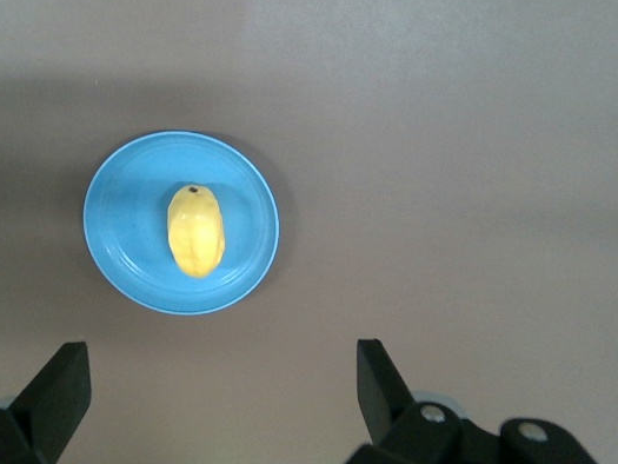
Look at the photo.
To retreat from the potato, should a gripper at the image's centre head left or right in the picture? right
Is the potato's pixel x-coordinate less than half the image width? yes
